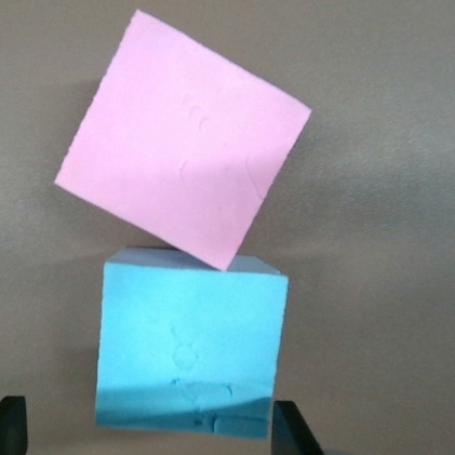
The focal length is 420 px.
From the jaws, how far left or right is the placed pink block at x=184, y=141? Answer in a sentence.
Answer:
Taken left-right from the claw, the placed pink block at x=184, y=141 is located 0.5 inches right.
I'm teleoperating. How do I nudge the gripper in its own frame to get to the light blue block at x=190, y=330? Answer in a sentence.
Answer:
To touch the light blue block at x=190, y=330, the robot must shift its gripper 0.6 inches right, 1.6 inches up and 0.7 inches back.
wrist view, how much up or down to line the jaws with the placed pink block at x=184, y=141? Answer in a sentence.
Answer:
In the end effector's frame, the placed pink block at x=184, y=141's up/down displacement from the approach line is 4.1 inches up.
What's the depth of the placed pink block at x=184, y=141 in this frame? Answer in a sentence.
Answer:
The camera sees the placed pink block at x=184, y=141 at a depth of 5.2 inches.
